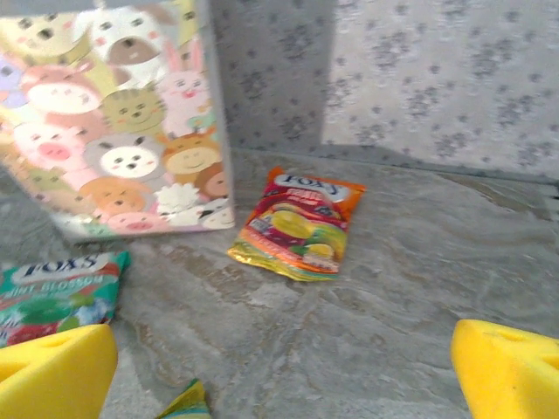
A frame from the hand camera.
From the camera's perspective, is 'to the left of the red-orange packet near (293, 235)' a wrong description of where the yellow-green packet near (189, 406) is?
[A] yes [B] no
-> B
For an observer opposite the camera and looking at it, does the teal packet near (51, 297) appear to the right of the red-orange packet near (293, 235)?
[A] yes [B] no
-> A
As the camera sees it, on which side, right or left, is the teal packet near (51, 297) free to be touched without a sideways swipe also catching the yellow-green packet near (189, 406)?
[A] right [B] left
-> B
